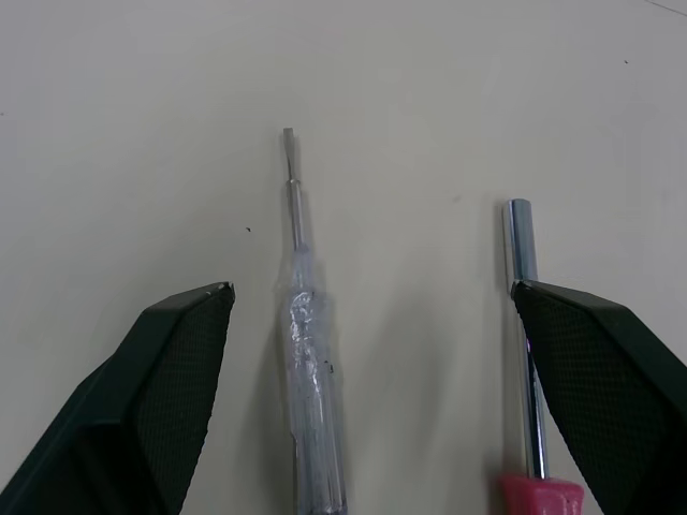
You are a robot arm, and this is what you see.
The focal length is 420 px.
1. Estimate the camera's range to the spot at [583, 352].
I'd estimate 7.3 cm.
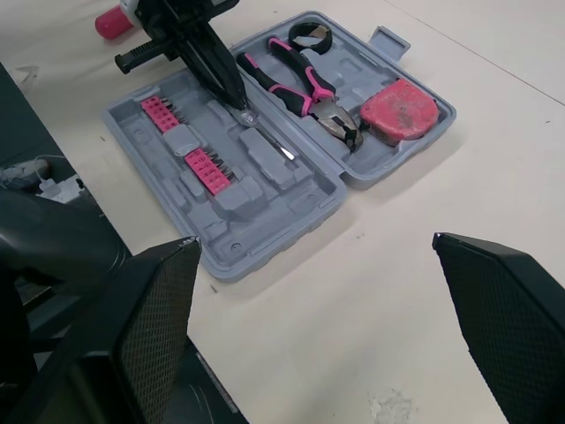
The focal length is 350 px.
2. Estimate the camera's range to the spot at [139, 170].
I'd estimate 27.4 cm.
